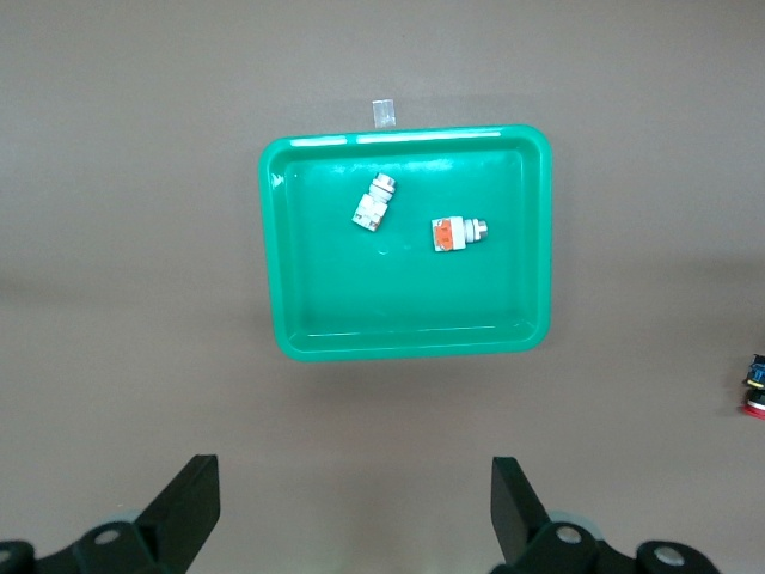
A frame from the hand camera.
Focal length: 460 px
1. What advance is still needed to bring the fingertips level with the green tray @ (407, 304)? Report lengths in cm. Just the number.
41.3
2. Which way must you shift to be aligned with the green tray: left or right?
right
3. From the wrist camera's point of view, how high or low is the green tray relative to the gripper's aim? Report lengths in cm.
up: 1.1
